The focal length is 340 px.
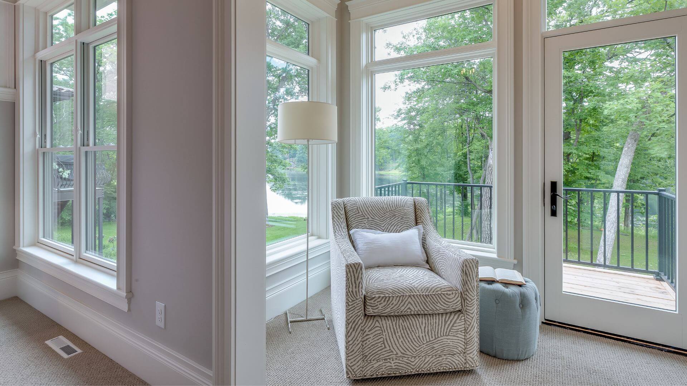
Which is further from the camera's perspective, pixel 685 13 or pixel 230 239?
pixel 685 13

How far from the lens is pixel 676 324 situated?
6.68ft

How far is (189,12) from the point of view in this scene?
4.64 ft

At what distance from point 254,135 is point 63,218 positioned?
2288 millimetres

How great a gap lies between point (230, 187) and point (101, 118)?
62.2 inches

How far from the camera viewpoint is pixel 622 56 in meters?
2.17

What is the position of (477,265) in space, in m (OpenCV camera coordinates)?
(0.70, 0.38, 1.75)

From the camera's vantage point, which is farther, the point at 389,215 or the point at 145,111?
the point at 389,215

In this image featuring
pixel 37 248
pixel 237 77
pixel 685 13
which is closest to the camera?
pixel 237 77

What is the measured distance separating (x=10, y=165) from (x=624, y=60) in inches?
181

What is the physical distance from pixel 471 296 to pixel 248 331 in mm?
1123

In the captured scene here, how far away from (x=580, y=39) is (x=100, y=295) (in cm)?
340

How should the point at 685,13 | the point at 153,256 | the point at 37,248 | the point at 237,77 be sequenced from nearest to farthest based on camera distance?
the point at 237,77, the point at 153,256, the point at 685,13, the point at 37,248

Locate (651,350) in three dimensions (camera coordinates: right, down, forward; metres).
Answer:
(1.86, 0.96, 2.03)

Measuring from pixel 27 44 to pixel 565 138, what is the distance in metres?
4.16

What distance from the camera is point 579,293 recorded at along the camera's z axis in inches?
91.1

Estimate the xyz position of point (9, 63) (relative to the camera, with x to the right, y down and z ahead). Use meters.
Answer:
(-2.68, -1.05, 2.70)

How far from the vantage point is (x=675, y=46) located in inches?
80.0

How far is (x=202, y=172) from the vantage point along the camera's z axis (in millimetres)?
1375

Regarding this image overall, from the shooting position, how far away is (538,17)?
92.2 inches

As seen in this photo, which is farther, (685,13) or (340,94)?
(340,94)

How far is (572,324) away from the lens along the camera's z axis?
7.64ft

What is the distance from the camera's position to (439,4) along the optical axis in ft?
8.87
